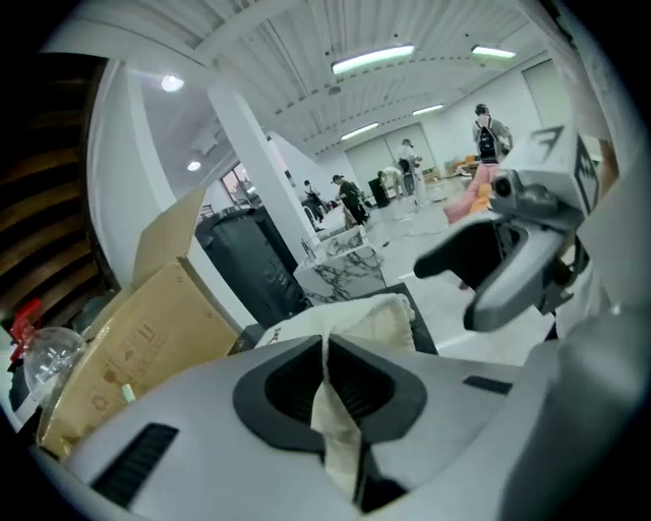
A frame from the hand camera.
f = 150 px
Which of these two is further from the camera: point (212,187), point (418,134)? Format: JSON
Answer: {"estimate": "point (212,187)"}
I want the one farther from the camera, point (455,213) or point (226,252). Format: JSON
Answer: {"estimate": "point (455,213)"}
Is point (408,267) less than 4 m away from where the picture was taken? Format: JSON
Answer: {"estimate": true}
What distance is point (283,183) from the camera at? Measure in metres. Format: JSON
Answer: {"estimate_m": 1.18}
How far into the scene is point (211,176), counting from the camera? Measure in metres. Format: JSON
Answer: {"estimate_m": 5.67}
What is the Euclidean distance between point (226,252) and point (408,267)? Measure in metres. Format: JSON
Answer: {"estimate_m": 1.87}
